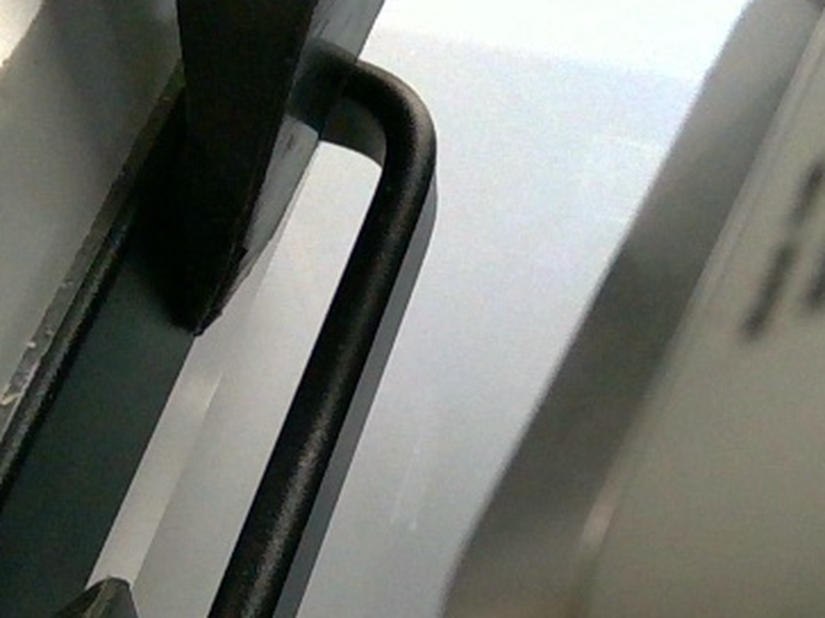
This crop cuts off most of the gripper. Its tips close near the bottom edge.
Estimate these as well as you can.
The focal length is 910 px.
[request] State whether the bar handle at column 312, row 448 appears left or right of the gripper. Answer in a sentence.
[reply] The bar handle at column 312, row 448 is positioned to the gripper's left.
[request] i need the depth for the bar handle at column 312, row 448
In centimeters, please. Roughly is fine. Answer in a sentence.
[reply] The camera sees the bar handle at column 312, row 448 at a depth of 10 cm.
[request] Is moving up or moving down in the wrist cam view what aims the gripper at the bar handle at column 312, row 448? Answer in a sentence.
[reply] Going by the hand-eye camera, the hand must shift toward the bar handle at column 312, row 448 up.
